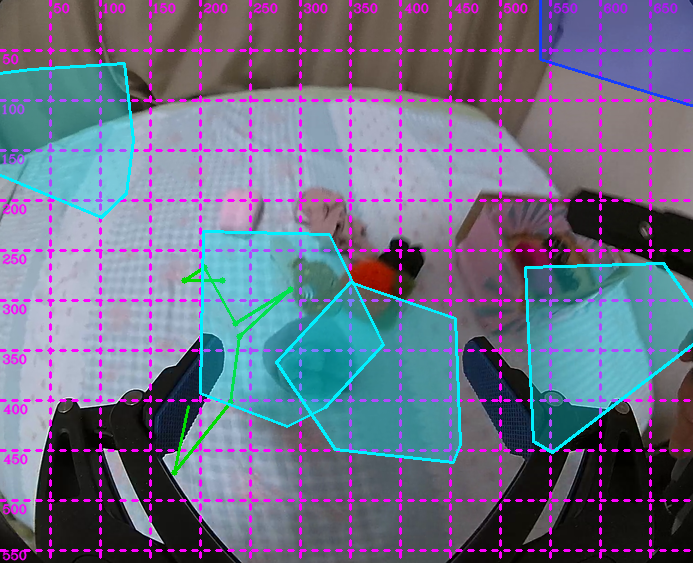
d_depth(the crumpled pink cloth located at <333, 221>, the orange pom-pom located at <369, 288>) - 68 mm
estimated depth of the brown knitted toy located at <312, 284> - 301 mm
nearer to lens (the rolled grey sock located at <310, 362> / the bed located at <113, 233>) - the rolled grey sock
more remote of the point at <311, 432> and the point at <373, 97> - the point at <373, 97>
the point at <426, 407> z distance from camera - 280 mm
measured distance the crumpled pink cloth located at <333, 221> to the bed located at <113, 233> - 351 mm
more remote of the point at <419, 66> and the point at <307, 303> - the point at <419, 66>
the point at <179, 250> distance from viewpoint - 335 mm
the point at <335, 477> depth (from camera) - 228 mm
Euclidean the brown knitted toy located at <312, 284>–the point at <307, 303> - 21 mm
